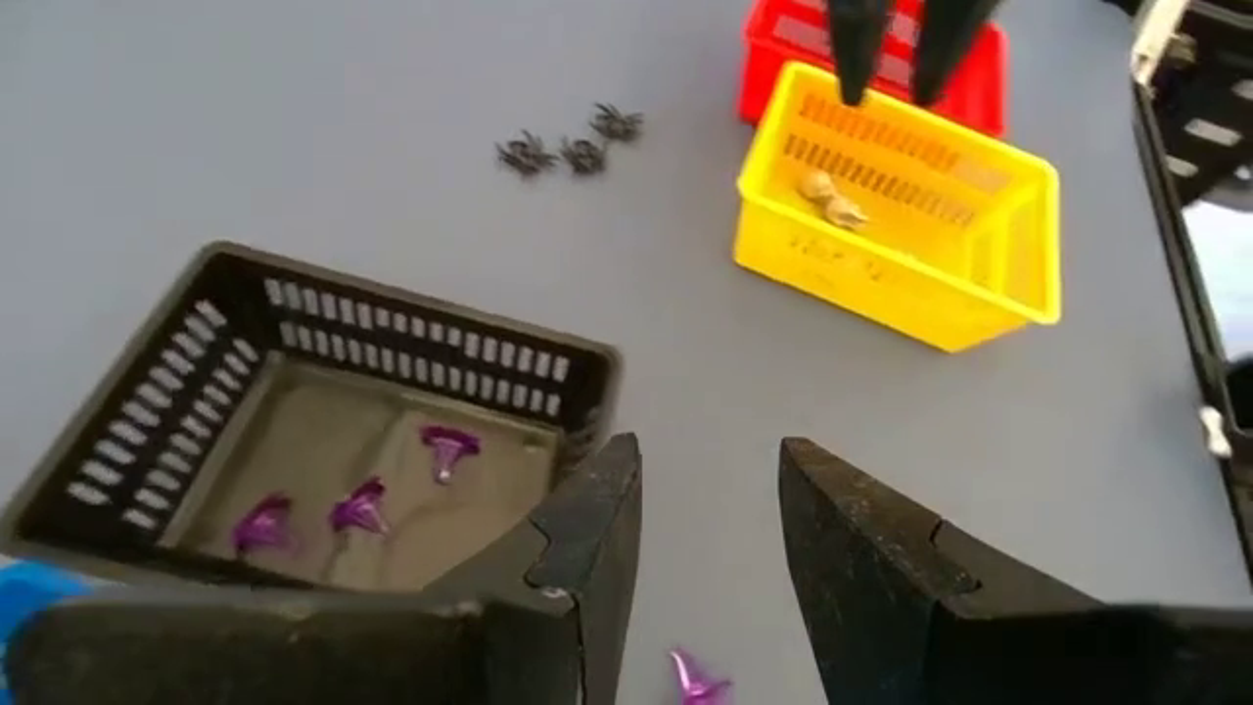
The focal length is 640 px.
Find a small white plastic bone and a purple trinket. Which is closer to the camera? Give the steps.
Small white plastic bone: pixel (1210, 420), depth: about 33.4 cm
Purple trinket: pixel (451, 441), depth: about 25.5 cm
Comparison: 25.5 < 33.4
Answer: purple trinket
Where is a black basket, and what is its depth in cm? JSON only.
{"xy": [255, 304], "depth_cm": 23.8}
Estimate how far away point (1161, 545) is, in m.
0.300
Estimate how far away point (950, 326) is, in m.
0.308
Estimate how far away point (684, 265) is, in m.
0.328
